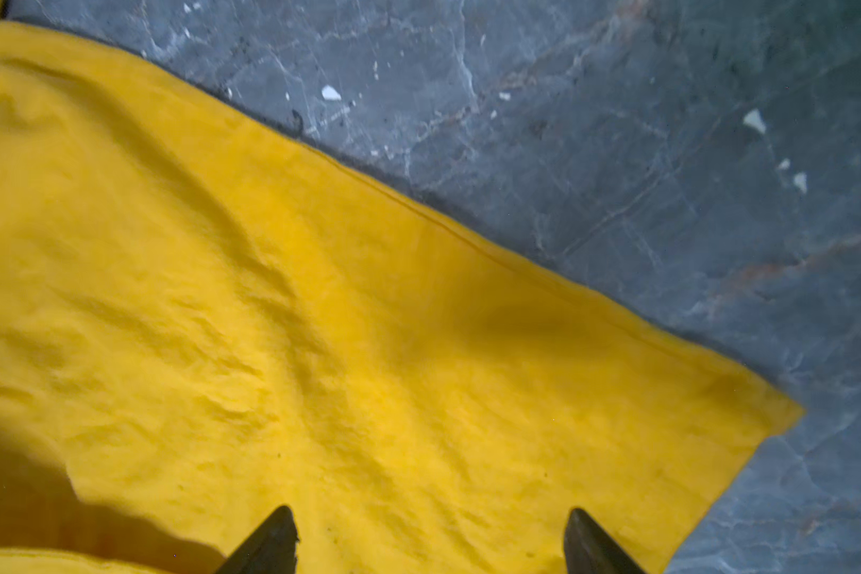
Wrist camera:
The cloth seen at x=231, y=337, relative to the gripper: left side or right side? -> left
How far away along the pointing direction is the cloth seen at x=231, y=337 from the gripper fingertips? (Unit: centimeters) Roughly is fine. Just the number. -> 9
